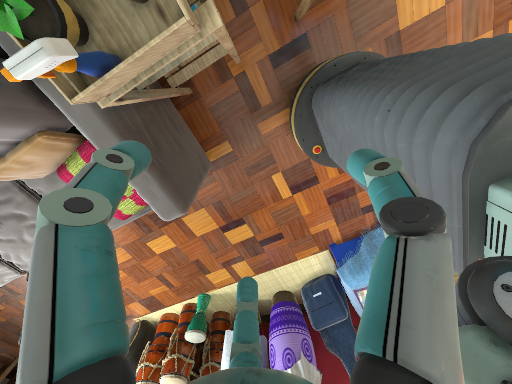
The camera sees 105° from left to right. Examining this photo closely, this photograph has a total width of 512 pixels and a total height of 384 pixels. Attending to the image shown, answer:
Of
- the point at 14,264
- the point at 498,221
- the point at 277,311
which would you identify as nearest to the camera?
the point at 498,221

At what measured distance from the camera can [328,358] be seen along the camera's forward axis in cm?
167.5

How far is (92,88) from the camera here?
15.38 inches

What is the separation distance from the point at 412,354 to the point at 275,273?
79.06 inches

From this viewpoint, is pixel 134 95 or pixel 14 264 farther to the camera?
pixel 14 264

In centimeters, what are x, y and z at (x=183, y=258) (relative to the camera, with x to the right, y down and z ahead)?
(-66.0, 60.5, 179.0)

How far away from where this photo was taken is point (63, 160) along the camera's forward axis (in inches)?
31.33

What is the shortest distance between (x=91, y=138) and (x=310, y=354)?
193.7cm

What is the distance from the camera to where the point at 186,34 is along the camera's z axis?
15.50 inches

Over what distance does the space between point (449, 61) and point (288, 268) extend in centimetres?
177.5

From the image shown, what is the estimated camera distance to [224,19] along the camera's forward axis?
99.1cm

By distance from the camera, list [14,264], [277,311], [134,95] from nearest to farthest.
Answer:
1. [134,95]
2. [14,264]
3. [277,311]

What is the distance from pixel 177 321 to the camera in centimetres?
214.8

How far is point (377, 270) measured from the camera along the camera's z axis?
0.191 ft

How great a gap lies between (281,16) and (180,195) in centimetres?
101.3

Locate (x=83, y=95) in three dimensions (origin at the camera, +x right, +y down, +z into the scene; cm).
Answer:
(-34.8, -19.5, 39.7)

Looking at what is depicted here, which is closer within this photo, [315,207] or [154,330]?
[315,207]

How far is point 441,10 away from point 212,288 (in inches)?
100.17

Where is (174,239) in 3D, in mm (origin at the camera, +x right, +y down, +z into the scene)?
(-697, 406, 1681)

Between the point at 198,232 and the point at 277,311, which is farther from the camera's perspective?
the point at 277,311

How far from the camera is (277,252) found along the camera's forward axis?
176.8 centimetres

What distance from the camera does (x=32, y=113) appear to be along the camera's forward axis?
1.968 ft

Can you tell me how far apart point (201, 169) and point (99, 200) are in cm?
105.1
